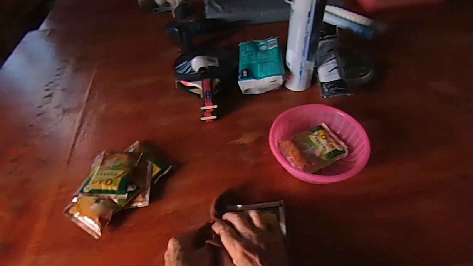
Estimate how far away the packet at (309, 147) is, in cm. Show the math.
Edge pixels: (287, 161), (337, 137)
Actual size ≈ 10.6 cm
Size in the image = sqrt((337 - 287)^2 + (161 - 137)^2) = 55 px
Focal length ≈ 260 px
Depth = focal length * actual size / size in the image = 260 * 10.6 / 55 = 50.1 cm
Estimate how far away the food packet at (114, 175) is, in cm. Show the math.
Edge pixels: (80, 192), (141, 153)
Actual size ≈ 13.2 cm
Size in the image = sqrt((141 - 80)^2 + (192 - 153)^2) = 72 px
Depth = focal length * actual size / size in the image = 260 * 13.2 / 72 = 47.7 cm
